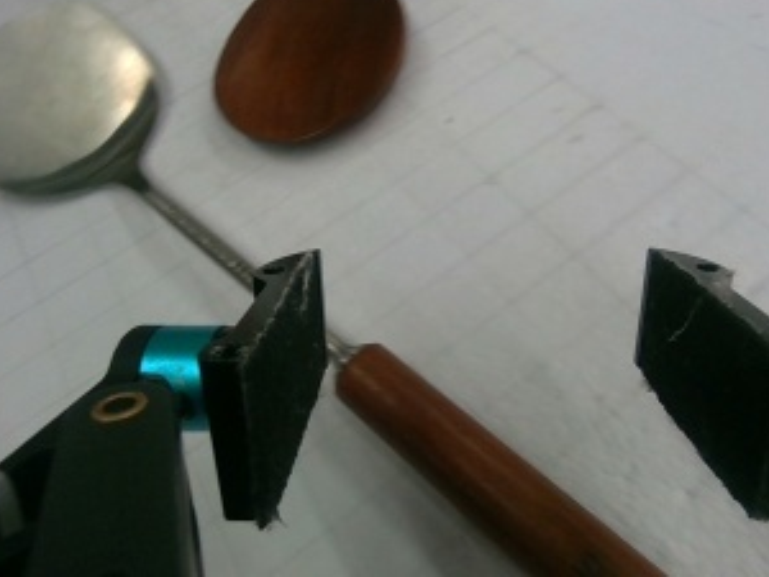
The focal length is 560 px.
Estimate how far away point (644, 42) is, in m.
0.203
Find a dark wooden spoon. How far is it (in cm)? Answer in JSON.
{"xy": [311, 60], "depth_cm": 21.0}
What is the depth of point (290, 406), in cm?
8.2
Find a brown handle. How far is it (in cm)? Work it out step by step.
Position in the image: (552, 534)
Edges: (465, 515), (513, 455)
Apparent span = √((513 − 465)² + (515 − 455)²) = 77 px
True span ≈ 1.6 cm
Depth = focal length × true span ÷ apparent span = 560 × 1.6 ÷ 77 = 11.6 cm
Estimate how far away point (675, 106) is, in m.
0.185
